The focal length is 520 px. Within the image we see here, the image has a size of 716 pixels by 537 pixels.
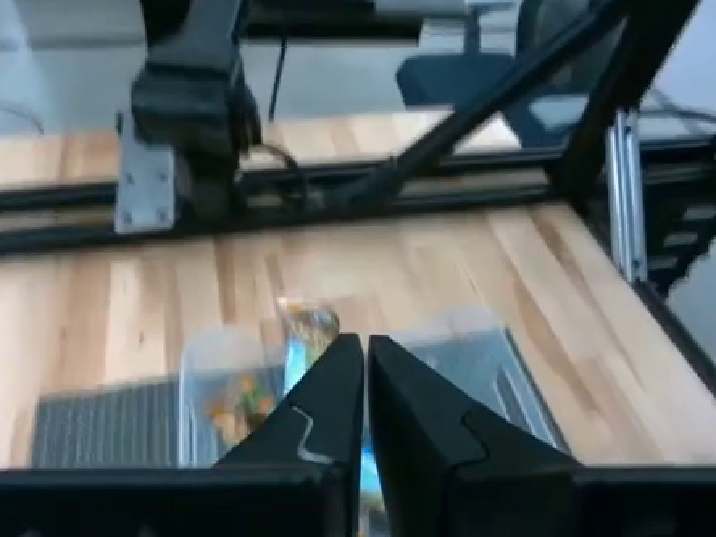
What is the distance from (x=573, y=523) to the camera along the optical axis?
0.037 m

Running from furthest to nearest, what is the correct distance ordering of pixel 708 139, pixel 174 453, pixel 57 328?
pixel 708 139
pixel 57 328
pixel 174 453

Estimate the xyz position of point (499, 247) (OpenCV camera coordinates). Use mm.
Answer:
(131, -20, 501)

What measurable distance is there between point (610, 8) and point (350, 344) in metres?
0.410

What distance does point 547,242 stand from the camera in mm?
514

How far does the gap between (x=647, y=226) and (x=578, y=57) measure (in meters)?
0.250

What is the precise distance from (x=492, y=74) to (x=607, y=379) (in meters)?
1.321

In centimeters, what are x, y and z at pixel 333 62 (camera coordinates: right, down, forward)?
(-11.2, -89.3, 225.0)

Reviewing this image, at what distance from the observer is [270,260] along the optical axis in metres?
0.456

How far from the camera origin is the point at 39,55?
7.027 feet

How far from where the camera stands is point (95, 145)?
52.2cm

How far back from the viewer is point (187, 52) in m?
0.375

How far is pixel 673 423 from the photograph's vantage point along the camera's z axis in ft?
1.310

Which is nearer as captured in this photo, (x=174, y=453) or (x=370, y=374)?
(x=370, y=374)

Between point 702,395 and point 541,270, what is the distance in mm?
154

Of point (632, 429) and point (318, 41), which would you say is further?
point (318, 41)

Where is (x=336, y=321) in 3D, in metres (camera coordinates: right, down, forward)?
(-0.014, 0.033, 0.327)

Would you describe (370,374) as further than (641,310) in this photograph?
No

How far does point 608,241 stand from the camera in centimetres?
51.6

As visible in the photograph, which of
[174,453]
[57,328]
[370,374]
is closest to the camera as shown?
[370,374]

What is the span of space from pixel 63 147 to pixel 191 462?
36.8 centimetres

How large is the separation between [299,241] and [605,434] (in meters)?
0.286

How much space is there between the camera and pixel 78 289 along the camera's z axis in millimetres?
408
